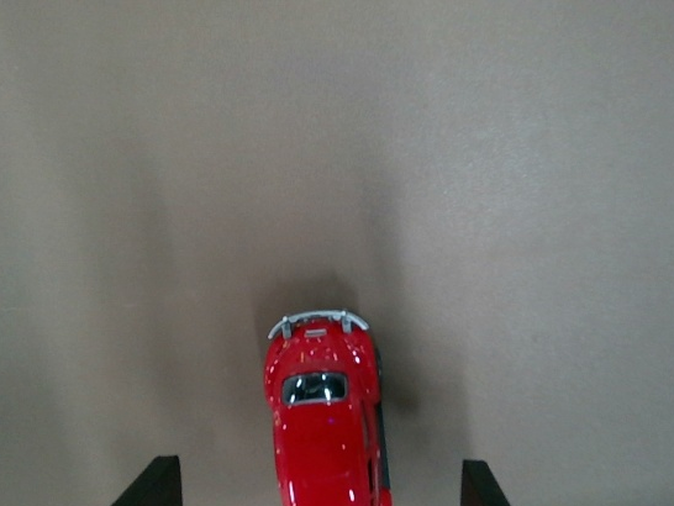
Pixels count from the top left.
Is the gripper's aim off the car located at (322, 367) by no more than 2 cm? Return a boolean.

False

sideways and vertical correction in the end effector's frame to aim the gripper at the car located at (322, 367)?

Left: 0.2 cm; up: 3.3 cm

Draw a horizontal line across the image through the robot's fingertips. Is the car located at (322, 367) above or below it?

Above

